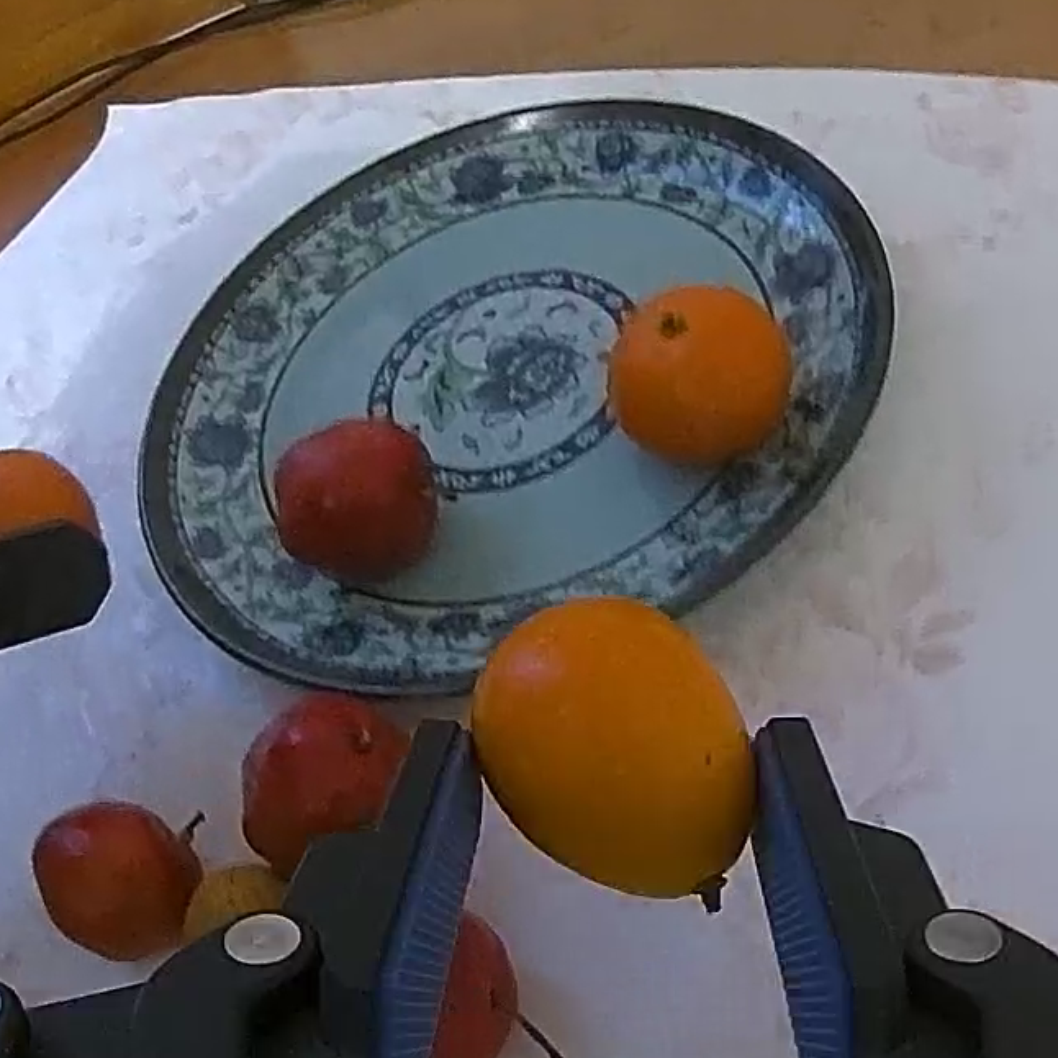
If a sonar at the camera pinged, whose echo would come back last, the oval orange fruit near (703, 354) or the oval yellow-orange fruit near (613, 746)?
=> the oval orange fruit
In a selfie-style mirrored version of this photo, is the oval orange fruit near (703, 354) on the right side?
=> no
